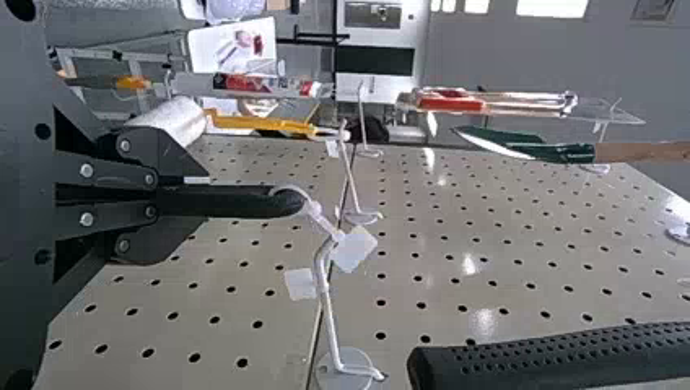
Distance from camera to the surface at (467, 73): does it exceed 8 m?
No.
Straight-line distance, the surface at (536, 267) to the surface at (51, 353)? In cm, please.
About 34.7 cm.
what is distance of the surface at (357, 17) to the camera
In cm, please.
About 513.2 cm.
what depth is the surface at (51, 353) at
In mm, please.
About 210 mm.
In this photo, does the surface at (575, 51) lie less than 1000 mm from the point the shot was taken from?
No.
